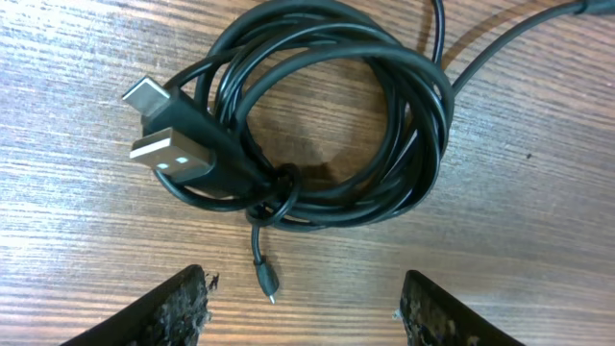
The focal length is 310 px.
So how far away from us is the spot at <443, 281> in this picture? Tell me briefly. The depth of the spot at <443, 281> is 7.3 in.
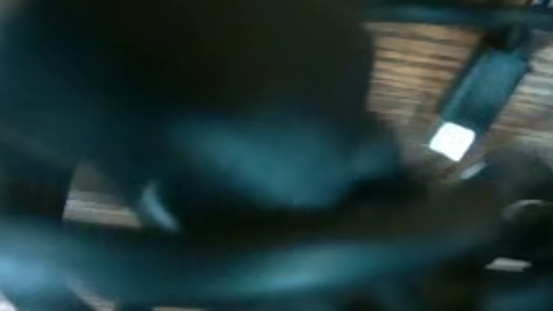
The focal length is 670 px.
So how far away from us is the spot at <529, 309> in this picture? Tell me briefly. The depth of the spot at <529, 309> is 2.9 in.
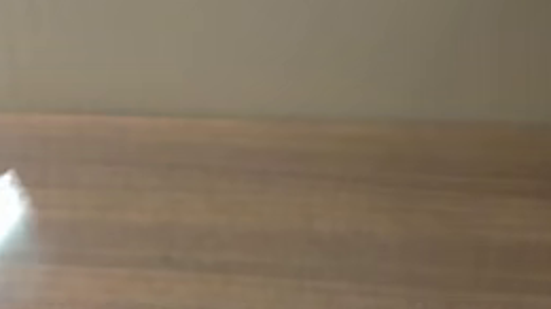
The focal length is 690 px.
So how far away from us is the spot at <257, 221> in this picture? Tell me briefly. The depth of the spot at <257, 221> is 18.9 in.
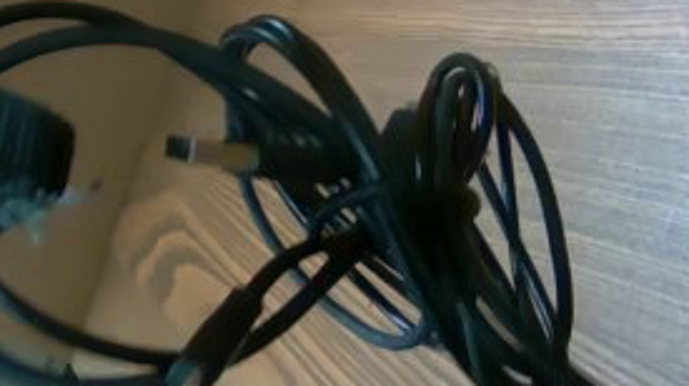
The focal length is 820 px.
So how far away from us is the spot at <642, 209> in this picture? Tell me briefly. The depth of the spot at <642, 209> is 14.2 in.
